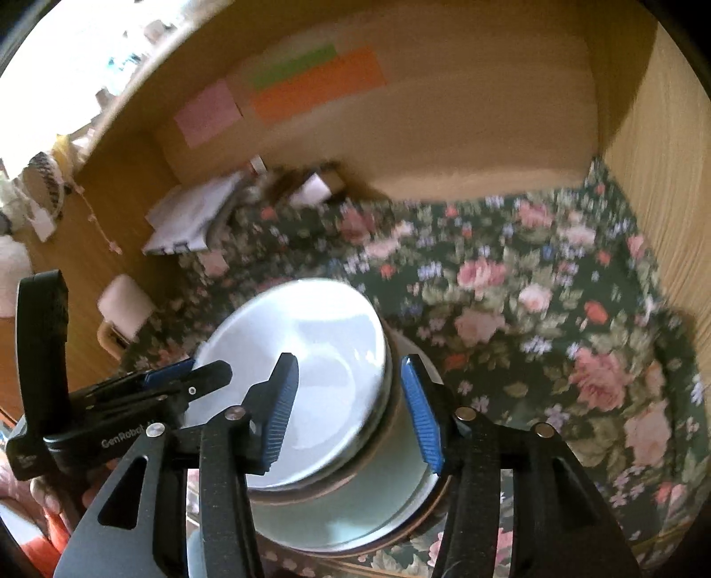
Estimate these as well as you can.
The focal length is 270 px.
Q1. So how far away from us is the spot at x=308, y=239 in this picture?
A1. 15.5 inches

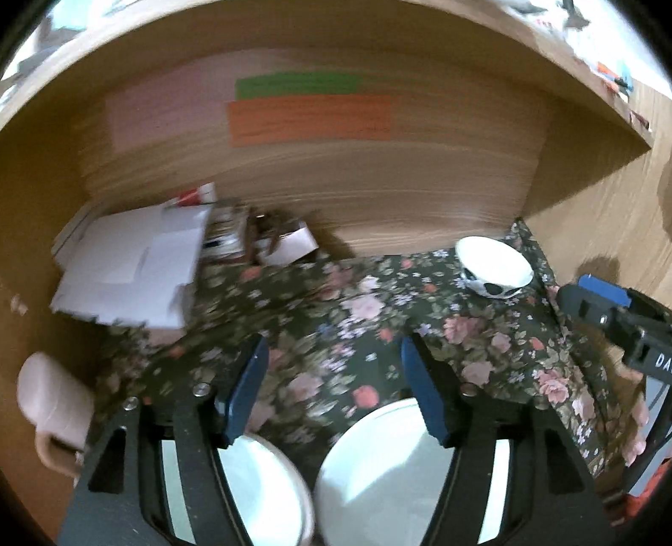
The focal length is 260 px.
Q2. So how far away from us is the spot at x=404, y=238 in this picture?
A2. 17.1 inches

